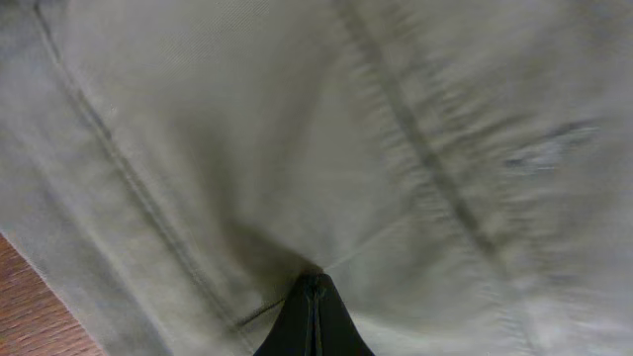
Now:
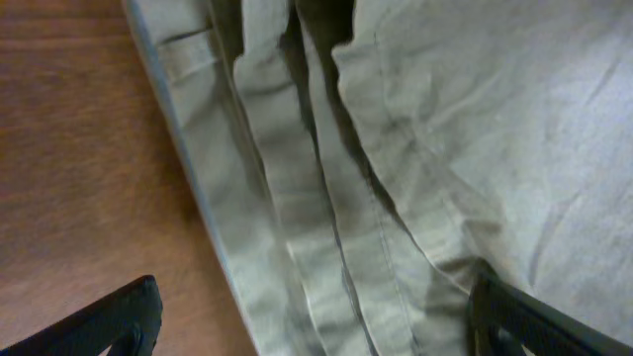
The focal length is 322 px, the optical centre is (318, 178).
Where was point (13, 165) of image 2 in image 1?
out of view
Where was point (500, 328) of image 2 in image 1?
on the gripper
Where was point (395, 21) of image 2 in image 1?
out of view
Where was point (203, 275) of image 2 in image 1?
out of view
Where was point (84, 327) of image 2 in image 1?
on the gripper
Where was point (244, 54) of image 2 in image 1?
out of view
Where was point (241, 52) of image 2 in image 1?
out of view
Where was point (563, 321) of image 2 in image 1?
on the gripper
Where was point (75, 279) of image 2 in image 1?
out of view
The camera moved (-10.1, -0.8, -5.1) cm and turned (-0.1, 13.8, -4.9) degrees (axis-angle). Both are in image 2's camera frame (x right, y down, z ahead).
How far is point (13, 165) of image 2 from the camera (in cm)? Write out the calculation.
Same point in image 1: out of view, so can't triangulate
Estimated depth ≈ 10.8 cm
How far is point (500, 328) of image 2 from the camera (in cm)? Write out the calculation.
Same point in image 1: it moves with the camera, so can't triangulate
Estimated depth ≈ 8.1 cm
